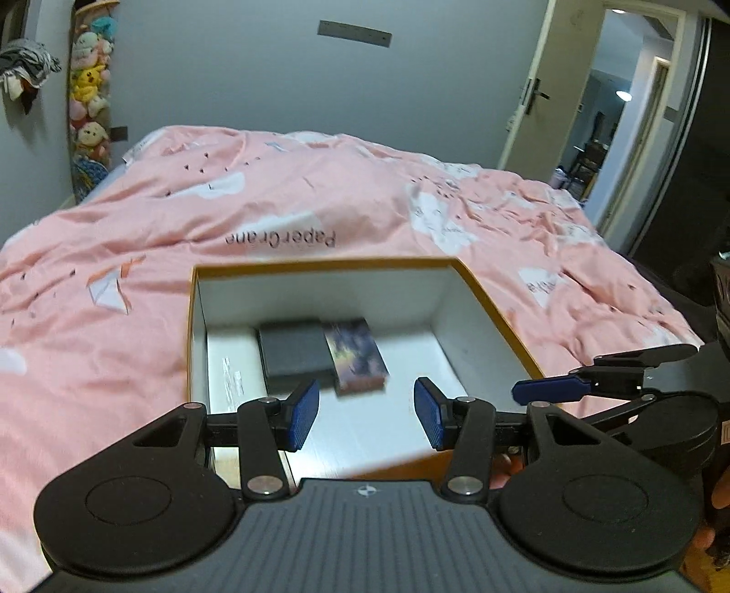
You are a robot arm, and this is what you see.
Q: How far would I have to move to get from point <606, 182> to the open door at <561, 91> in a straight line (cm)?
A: Estimated: 144.5cm.
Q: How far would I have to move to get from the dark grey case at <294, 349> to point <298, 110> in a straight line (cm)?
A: Estimated: 175.9cm.
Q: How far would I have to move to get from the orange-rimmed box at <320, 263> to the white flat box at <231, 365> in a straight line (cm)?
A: Estimated: 13.7cm.
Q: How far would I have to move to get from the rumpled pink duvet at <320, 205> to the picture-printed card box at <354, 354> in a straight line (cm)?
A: Estimated: 26.8cm.
